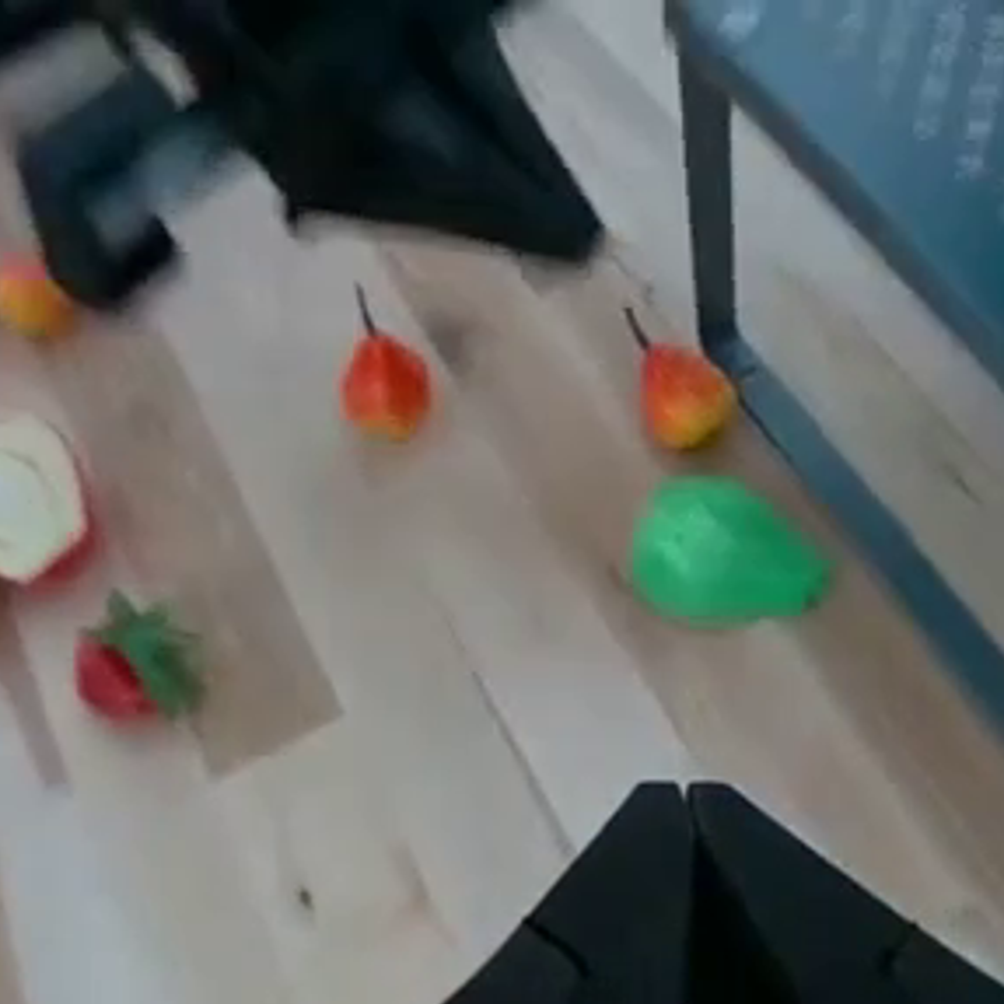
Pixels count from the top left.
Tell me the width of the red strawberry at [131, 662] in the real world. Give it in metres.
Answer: 0.033 m
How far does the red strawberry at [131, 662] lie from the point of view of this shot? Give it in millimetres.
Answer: 352 mm
